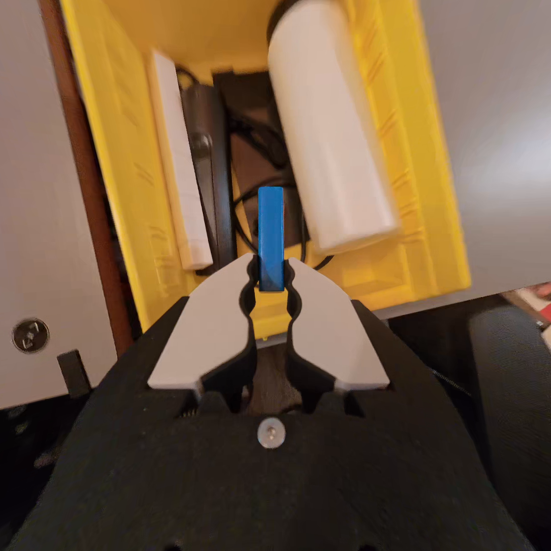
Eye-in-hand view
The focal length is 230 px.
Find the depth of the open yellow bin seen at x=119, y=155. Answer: 6.1 in
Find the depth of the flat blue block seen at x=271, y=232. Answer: 5.1 in
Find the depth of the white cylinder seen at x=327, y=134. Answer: 6.9 in
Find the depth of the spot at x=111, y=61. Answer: 6.7 in
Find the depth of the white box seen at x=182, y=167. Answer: 8.1 in
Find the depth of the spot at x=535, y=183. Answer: 10.4 in
